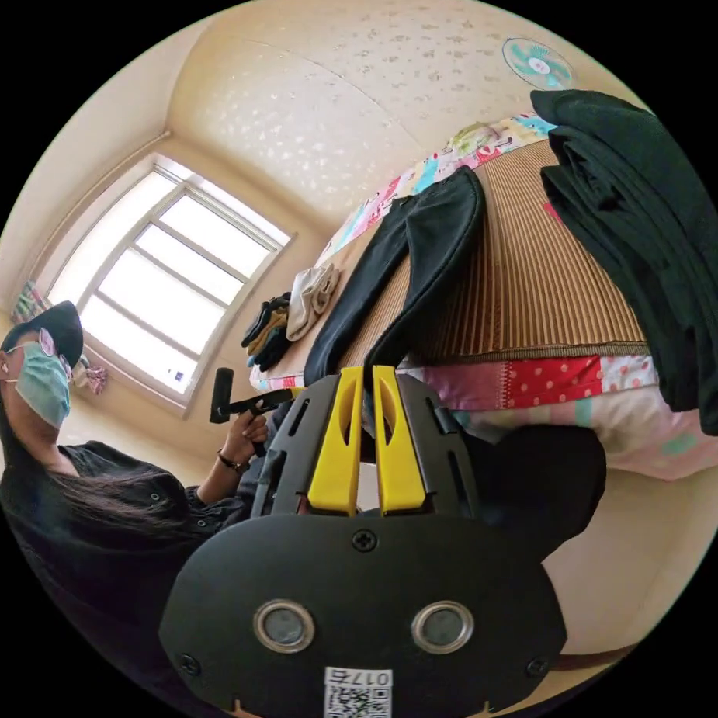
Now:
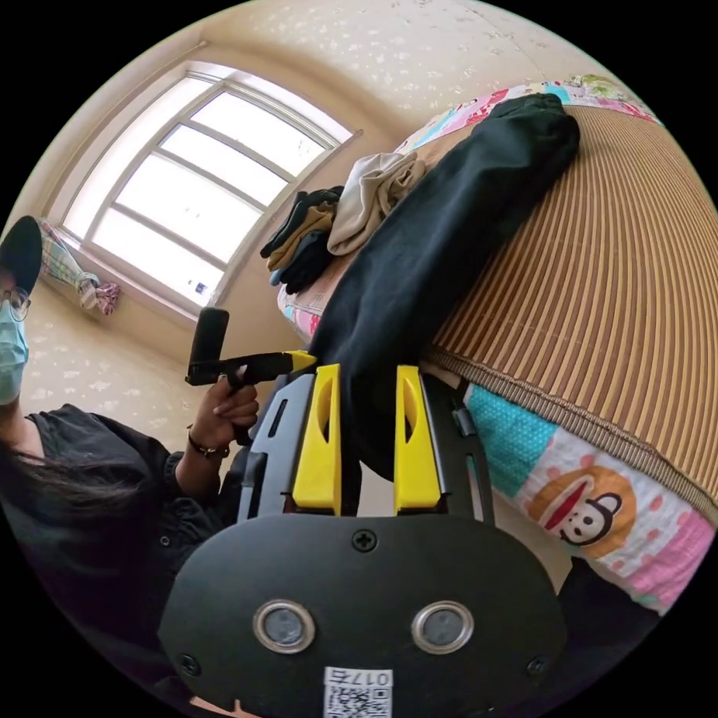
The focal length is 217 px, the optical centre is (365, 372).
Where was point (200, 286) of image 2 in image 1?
[179, 374]
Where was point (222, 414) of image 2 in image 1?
[247, 436]
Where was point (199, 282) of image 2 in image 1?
[177, 371]
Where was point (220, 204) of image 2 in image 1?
[189, 301]
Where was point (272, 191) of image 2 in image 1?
[231, 291]
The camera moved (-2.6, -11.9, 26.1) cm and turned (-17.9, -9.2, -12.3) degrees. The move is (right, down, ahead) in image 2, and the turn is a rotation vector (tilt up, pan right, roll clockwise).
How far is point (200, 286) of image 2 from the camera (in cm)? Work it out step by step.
Same point in image 1: (179, 374)
Lens distortion: too large to triangulate
Depth ≈ 114.3 cm
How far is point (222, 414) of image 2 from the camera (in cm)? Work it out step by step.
Same point in image 1: (247, 436)
Lens distortion: too large to triangulate
Depth ≈ 24.9 cm
